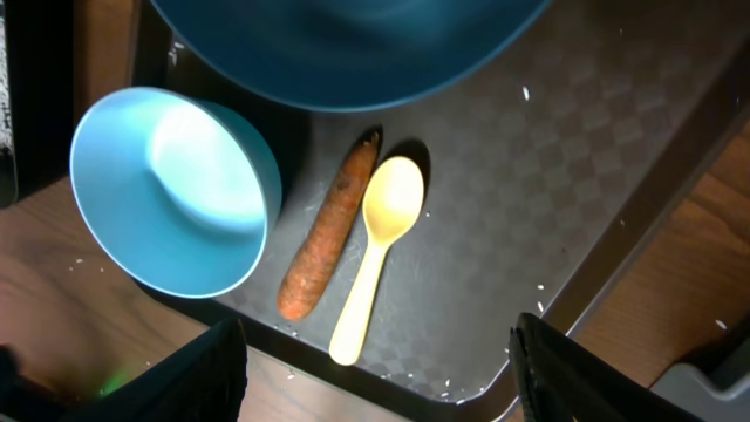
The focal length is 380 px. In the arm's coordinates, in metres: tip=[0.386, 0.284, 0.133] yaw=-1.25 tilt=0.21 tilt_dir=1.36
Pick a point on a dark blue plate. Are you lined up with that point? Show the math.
Dark blue plate: pixel (352, 47)
Where the gripper would land: (414, 200)
Error right in the picture ≈ -0.035 m
Error up in the picture ≈ 0.080 m
Picture right, in the arm's axes = (cos(yaw), sin(yaw)) = (cos(-1.25), sin(-1.25)) = (0.315, -0.949)
Picture up, in the arm's axes = (-sin(yaw), cos(yaw)) = (0.949, 0.315)
Move = error right * picture right + error up * picture up = -0.035 * (0.315, -0.949) + 0.080 * (0.949, 0.315) = (0.065, 0.058) m
Target = tip + move = (0.386, 0.284) + (0.065, 0.058) = (0.451, 0.342) m
Distance to move = sqrt(0.065^2 + 0.058^2) = 0.087 m
Lined up (within 0.02 m)? 0.087 >= 0.02, so no
